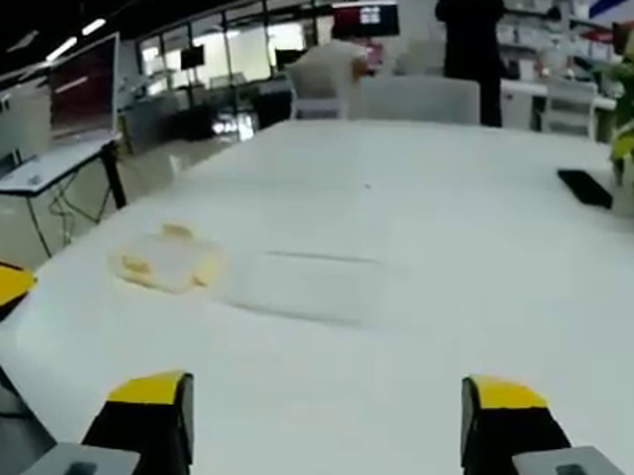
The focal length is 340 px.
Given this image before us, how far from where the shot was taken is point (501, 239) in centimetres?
41.7

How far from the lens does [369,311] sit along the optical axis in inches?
13.17

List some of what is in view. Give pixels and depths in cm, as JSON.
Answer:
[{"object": "container", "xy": [234, 269], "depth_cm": 42.3}]

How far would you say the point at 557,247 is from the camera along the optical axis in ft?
1.257

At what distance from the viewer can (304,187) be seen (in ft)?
2.075

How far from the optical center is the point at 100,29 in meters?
4.345

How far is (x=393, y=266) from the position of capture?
1.296ft

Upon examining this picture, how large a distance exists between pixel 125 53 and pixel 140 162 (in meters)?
2.327

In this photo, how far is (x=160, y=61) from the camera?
15.574 ft

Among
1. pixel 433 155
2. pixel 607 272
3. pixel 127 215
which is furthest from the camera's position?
pixel 433 155

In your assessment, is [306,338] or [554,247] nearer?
[306,338]

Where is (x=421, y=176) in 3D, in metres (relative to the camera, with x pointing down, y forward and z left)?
(-0.117, 0.629, -0.203)

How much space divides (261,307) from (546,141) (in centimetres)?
95.0

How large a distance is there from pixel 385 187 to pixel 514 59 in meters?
5.182

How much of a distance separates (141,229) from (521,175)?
75.0cm

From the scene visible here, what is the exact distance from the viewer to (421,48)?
9.626 ft

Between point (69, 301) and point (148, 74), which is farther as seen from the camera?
point (148, 74)

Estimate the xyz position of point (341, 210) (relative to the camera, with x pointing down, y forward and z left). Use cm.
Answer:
(-4.3, 53.4, -3.9)
